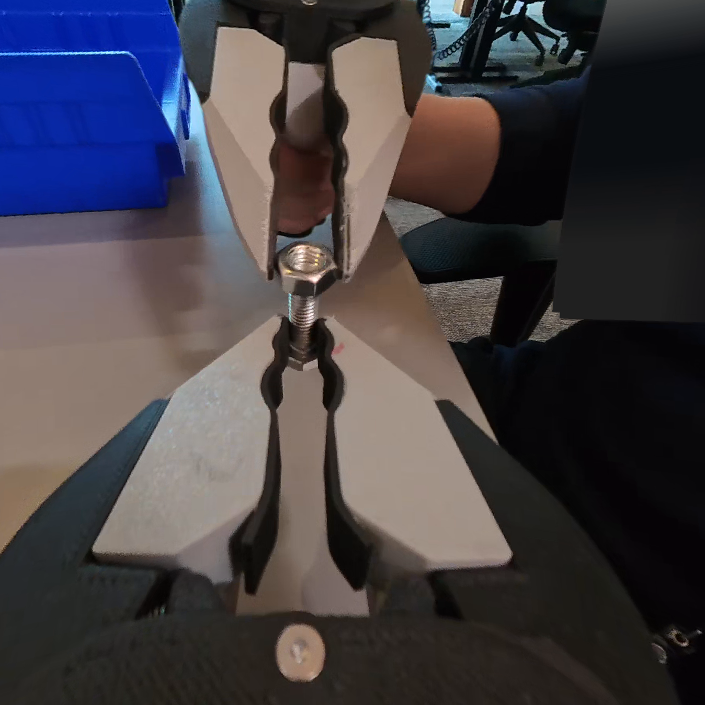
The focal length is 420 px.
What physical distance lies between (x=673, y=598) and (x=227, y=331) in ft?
0.928

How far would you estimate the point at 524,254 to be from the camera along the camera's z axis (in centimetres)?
42.4

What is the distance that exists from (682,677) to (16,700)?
31.1cm

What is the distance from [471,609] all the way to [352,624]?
0.059ft

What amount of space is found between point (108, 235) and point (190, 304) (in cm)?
9.6

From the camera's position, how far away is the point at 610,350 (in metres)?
0.308

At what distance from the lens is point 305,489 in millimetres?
182

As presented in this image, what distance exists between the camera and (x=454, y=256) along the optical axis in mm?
409

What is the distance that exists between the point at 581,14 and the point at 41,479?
2884mm

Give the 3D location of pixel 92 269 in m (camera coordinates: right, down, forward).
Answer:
(-0.170, -0.053, 0.255)

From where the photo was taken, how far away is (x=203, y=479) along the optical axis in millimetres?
73

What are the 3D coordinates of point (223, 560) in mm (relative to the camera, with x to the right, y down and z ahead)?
(-21, 34, 66)

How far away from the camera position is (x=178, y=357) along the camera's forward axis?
0.219 metres

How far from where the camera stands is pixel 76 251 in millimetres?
265

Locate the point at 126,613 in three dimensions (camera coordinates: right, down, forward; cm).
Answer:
(-3.1, 3.5, 5.3)

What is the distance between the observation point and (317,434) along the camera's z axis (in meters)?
0.201

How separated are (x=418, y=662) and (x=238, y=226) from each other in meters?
0.115

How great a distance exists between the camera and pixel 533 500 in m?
0.077
